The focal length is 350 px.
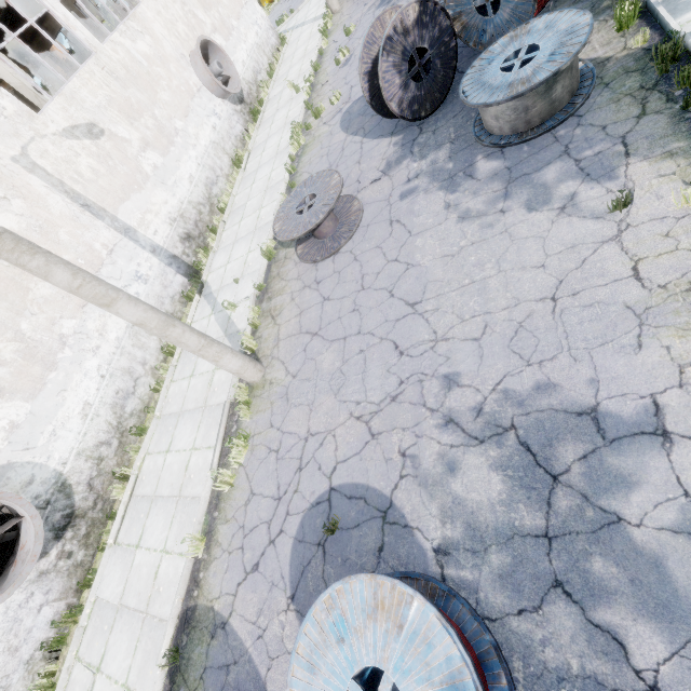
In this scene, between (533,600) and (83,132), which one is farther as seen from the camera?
(83,132)

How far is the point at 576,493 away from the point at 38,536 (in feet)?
31.2

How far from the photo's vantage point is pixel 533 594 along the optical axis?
3482 mm

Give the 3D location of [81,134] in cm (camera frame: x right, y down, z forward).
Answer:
(-763, -610, 999)

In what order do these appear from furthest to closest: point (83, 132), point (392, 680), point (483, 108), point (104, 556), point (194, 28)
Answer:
1. point (194, 28)
2. point (83, 132)
3. point (104, 556)
4. point (483, 108)
5. point (392, 680)

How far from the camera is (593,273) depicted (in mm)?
4543

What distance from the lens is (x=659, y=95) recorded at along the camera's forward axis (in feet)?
16.9

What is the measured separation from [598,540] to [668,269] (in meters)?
3.18

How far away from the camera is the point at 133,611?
6.62 metres

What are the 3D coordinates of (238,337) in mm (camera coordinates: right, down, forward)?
(-2760, -208, 8875)

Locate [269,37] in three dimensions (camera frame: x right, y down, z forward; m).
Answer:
(-4.39, -17.76, 19.91)

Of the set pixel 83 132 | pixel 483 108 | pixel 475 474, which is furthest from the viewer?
pixel 83 132

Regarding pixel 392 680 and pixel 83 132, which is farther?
pixel 83 132

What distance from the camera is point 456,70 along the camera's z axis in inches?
339

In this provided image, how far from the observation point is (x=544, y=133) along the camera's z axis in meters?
6.05

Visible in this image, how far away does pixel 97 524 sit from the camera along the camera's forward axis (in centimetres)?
832

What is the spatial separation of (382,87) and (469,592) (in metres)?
9.05

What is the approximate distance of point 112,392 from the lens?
9211 mm

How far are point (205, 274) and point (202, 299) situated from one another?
1065 mm

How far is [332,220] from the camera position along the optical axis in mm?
8297

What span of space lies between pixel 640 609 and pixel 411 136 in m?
9.21

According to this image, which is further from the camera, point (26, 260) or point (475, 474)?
point (26, 260)

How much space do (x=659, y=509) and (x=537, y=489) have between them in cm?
101
